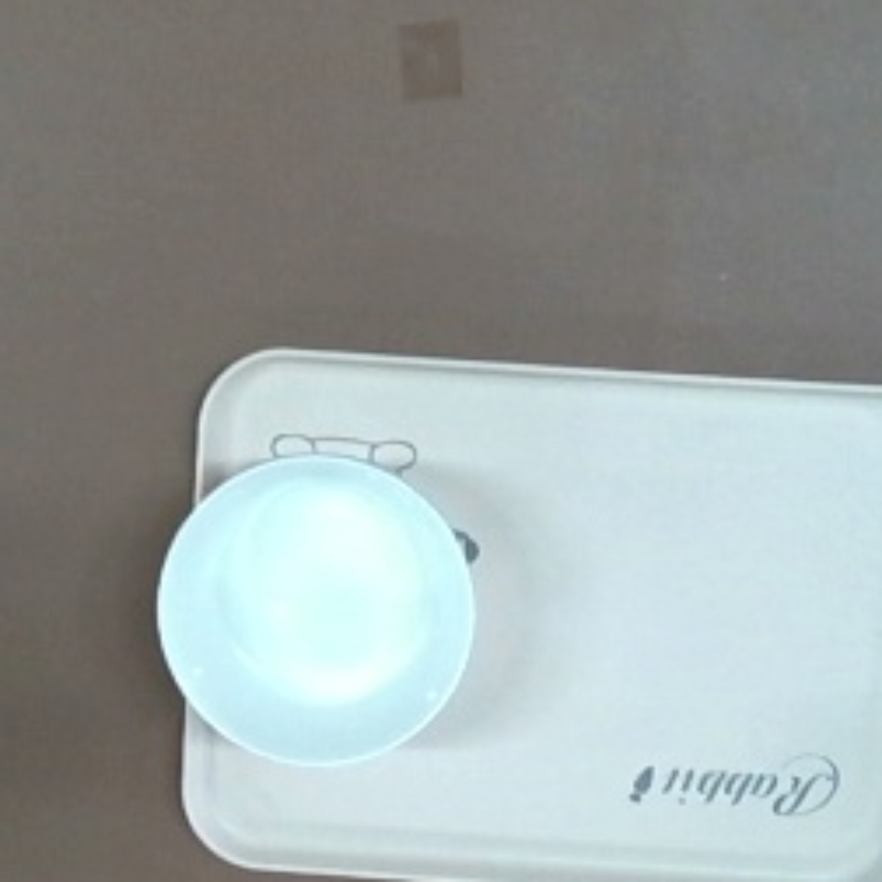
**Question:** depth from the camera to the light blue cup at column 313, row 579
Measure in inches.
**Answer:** 21.5in.

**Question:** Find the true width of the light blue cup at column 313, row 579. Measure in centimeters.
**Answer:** 12.1cm.

